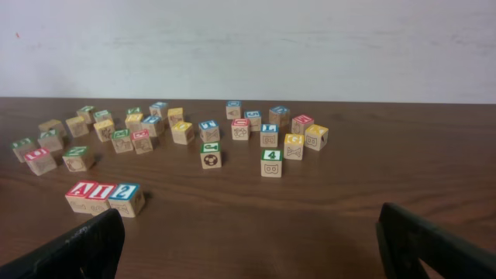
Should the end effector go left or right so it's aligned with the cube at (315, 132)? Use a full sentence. In this image, the cube at (315, 132) sits on the gripper's right.
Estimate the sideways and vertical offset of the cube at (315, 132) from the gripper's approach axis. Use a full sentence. The alignment correction needed for the cube at (315, 132) in the tool frame is 4.5 inches right and 3.7 inches down.
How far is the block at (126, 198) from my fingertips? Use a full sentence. Measured at the fingertips, my distance to the block at (126, 198) is 10.1 inches.
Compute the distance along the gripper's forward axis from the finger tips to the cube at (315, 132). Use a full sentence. Along the tool axis, the cube at (315, 132) sits beyond the tool tip by 12.4 inches.
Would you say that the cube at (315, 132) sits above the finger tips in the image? Yes.
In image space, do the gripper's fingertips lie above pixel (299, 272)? Yes.
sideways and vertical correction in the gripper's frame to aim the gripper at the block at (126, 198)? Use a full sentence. To center the block at (126, 198) on the tool axis, the gripper moves 5.7 inches left and 4.8 inches down.
